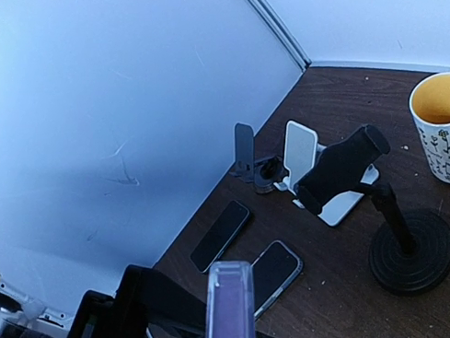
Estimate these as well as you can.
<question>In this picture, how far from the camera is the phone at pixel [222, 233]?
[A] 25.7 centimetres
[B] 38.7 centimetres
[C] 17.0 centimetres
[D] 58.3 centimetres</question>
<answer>[D] 58.3 centimetres</answer>
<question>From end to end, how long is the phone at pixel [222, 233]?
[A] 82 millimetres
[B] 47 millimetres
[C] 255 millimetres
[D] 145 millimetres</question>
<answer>[D] 145 millimetres</answer>
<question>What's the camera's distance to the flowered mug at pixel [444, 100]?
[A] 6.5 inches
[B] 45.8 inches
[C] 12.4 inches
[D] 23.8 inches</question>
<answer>[C] 12.4 inches</answer>
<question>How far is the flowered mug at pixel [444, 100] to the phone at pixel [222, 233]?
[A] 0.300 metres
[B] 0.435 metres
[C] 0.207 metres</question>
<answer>[B] 0.435 metres</answer>
